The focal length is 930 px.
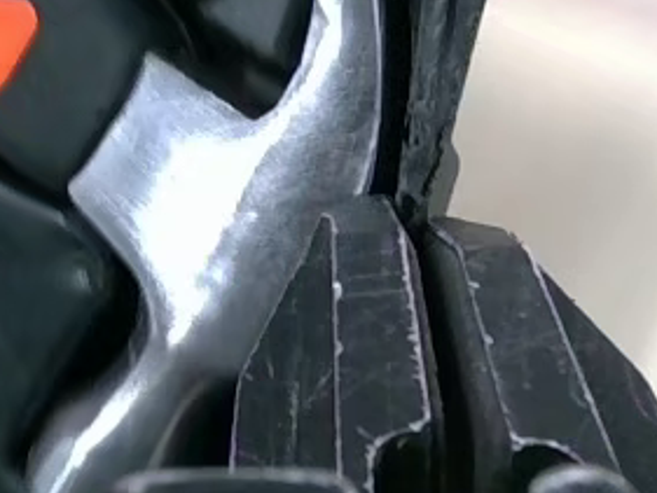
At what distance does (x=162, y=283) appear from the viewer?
0.13 m

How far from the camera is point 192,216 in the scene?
0.403 ft

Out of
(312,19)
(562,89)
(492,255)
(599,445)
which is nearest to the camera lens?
(599,445)

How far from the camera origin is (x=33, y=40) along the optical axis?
0.12 metres

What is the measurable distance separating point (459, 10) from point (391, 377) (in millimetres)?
56

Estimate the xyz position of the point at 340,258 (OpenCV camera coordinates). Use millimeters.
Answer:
(1, 1, 92)

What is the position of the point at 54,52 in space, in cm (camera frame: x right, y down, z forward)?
(-3.5, -2.5, 12.1)

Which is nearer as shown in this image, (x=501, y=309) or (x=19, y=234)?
(x=501, y=309)

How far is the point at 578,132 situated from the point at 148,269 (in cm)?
12.0

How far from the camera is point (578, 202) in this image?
19.8cm

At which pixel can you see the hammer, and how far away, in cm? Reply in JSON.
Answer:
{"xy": [218, 202], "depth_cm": 12.2}

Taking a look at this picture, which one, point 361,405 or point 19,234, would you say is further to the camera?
point 19,234

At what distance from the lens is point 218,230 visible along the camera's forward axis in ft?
0.40

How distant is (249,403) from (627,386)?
30 millimetres

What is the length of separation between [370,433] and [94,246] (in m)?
0.07

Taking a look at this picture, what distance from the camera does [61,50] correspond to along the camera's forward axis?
0.395 feet

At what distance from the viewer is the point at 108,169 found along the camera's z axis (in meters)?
0.12

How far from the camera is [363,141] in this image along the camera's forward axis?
0.386 ft
